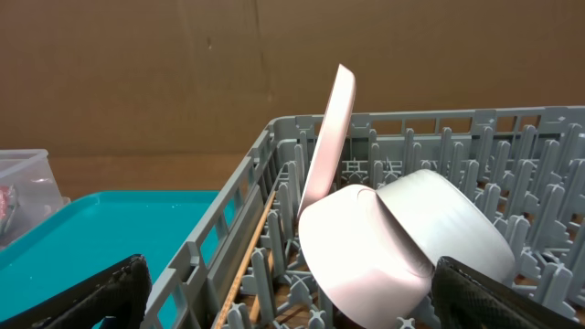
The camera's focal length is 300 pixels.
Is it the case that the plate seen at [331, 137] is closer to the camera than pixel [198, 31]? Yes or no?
yes
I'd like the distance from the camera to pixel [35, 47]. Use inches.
Roughly 24.7 inches.
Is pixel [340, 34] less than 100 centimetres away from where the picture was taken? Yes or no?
yes
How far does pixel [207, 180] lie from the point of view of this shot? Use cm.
55.4 centimetres from the camera.
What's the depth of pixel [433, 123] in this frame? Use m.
I'd say 0.472 metres.
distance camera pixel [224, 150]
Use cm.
66.2 centimetres from the camera.
